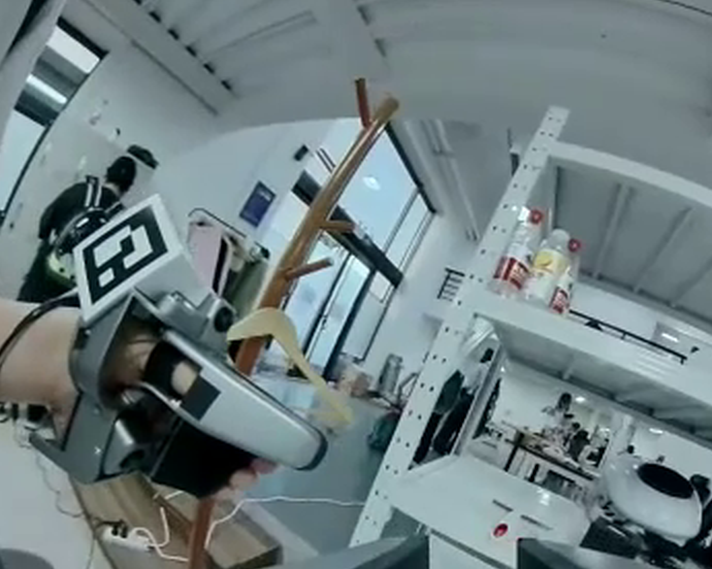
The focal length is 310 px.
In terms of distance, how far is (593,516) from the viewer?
51.1 cm

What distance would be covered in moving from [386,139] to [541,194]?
520.4 cm

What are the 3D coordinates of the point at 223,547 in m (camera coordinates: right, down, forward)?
(-0.724, 1.118, 1.167)

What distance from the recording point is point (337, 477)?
2199 mm

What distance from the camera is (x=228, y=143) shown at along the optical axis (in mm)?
3337

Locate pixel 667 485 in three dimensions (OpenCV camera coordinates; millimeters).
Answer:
(783, 485, 413)

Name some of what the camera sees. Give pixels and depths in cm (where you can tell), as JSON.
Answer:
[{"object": "rack pole", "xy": [320, 201], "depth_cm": 59.5}, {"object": "hanger", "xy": [271, 324]}]

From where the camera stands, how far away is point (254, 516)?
4.780ft

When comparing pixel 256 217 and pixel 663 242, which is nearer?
pixel 663 242

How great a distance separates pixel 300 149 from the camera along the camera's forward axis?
3.96 meters

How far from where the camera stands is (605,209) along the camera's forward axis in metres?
0.68

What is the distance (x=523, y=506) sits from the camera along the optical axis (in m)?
0.54

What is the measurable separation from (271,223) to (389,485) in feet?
12.42

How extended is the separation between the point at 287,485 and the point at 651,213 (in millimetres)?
2346

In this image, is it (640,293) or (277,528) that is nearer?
(640,293)

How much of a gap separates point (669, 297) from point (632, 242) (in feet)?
1.08

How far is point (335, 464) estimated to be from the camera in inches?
96.37
